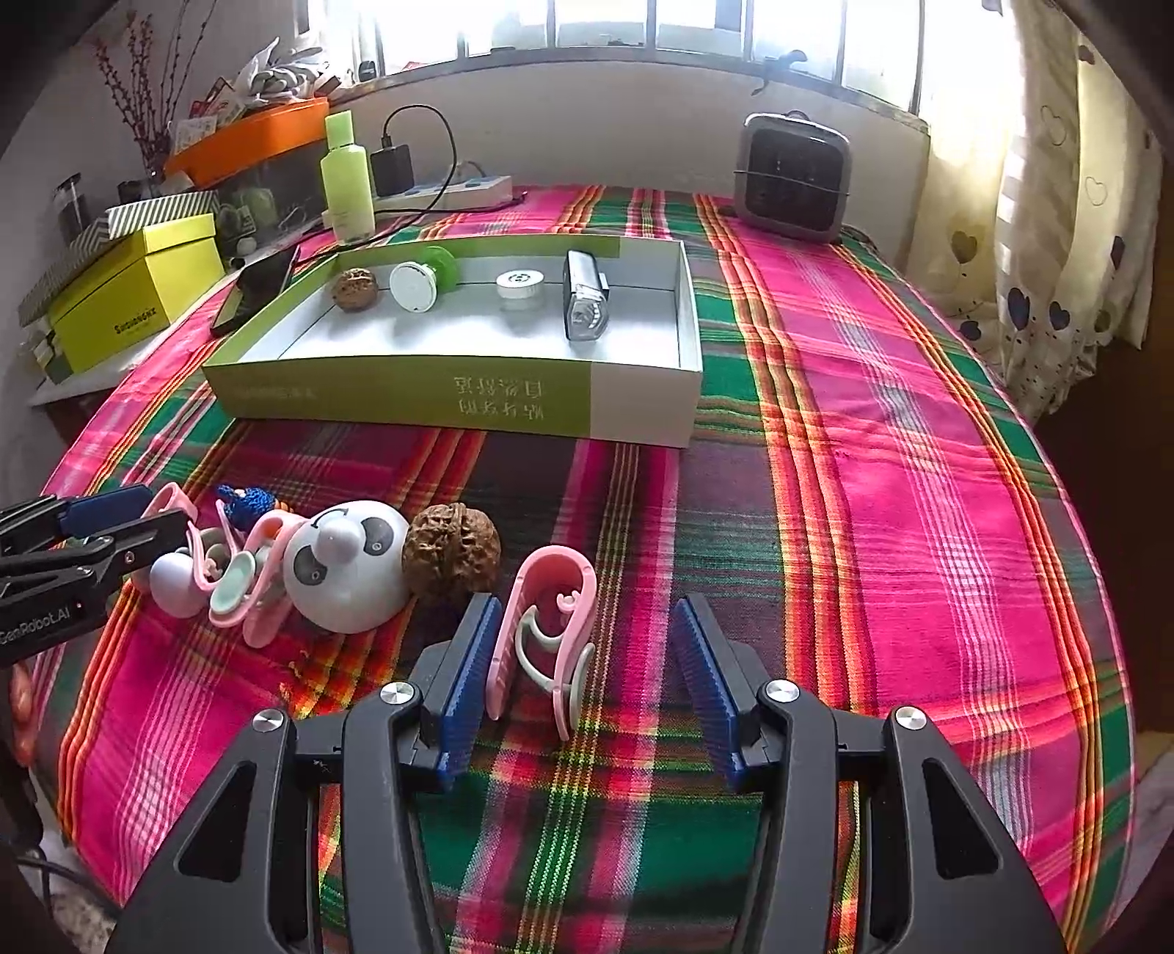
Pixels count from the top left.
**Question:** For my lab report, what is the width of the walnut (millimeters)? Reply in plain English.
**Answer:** Something like 27 millimeters.

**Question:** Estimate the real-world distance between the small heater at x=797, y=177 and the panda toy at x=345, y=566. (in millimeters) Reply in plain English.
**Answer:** Close to 480 millimeters.

